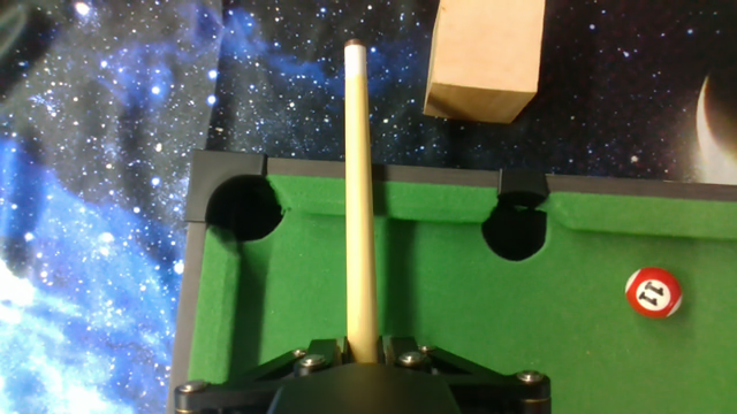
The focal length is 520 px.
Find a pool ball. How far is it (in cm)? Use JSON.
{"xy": [653, 288], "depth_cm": 25.1}
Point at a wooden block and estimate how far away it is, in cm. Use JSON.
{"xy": [487, 35], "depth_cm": 28.7}
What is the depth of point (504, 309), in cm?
27.3
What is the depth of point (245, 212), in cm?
28.6
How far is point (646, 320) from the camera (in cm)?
27.1
